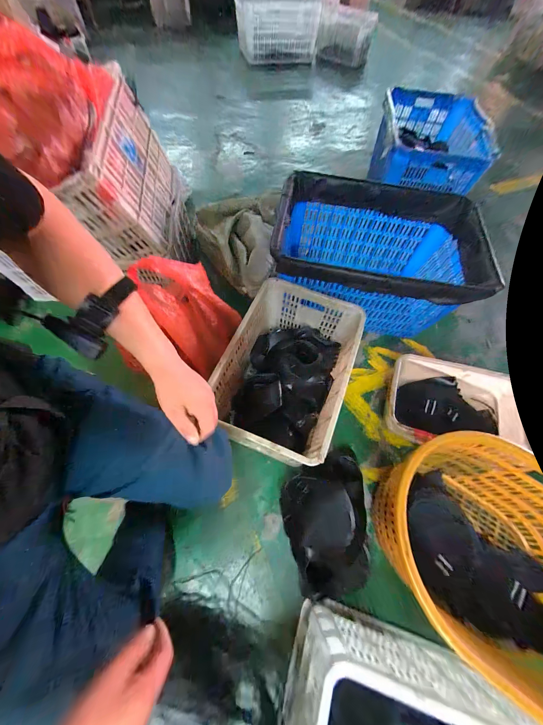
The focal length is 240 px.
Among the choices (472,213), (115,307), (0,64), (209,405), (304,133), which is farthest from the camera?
(304,133)

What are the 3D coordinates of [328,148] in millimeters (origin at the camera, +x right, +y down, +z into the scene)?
(454, -1692, 1883)

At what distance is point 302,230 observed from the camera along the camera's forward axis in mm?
1160

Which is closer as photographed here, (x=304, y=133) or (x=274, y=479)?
(x=274, y=479)

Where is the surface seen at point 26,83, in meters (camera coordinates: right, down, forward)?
(-0.562, -0.639, 0.546)

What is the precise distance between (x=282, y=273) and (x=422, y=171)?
1056mm

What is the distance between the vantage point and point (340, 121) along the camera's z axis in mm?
2041

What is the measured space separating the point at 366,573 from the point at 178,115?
3.11 meters

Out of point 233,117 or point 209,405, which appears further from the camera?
point 233,117

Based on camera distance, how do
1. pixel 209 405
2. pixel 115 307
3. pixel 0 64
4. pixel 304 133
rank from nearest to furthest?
pixel 115 307 < pixel 209 405 < pixel 0 64 < pixel 304 133

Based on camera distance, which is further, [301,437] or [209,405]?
[301,437]

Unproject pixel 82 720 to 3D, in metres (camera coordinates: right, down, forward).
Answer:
(-0.193, 0.365, 0.242)

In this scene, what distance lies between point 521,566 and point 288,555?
0.72 metres

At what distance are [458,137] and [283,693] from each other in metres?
2.43

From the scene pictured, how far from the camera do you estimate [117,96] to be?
2.326 feet

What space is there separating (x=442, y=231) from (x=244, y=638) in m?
1.57

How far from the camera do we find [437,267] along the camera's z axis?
1088mm

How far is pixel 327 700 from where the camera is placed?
423 millimetres

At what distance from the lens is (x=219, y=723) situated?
0.52 metres

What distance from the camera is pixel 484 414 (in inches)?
33.48

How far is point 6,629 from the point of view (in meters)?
0.32

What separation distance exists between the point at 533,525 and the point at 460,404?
0.38 metres

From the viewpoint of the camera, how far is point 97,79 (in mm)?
628
